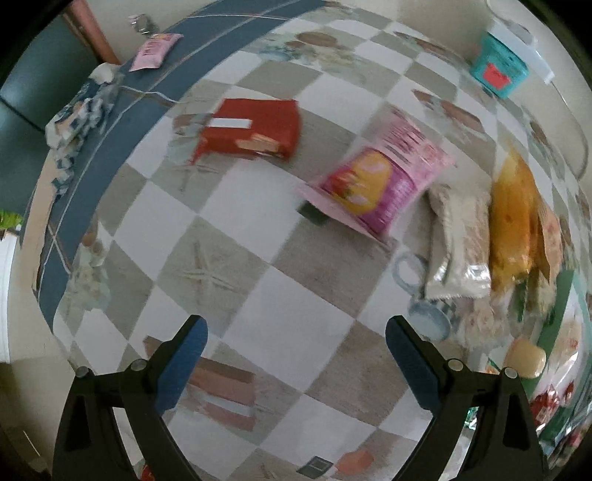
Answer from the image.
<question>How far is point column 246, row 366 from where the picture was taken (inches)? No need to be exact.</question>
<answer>about 5 in</answer>
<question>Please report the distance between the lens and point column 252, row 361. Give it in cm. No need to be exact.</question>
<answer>about 14 cm</answer>
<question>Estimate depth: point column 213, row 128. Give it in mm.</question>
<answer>about 137 mm</answer>
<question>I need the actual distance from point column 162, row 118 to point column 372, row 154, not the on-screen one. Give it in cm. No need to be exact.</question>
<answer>about 20 cm</answer>
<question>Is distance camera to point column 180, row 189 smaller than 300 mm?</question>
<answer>yes</answer>
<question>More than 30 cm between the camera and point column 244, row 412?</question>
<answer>no</answer>
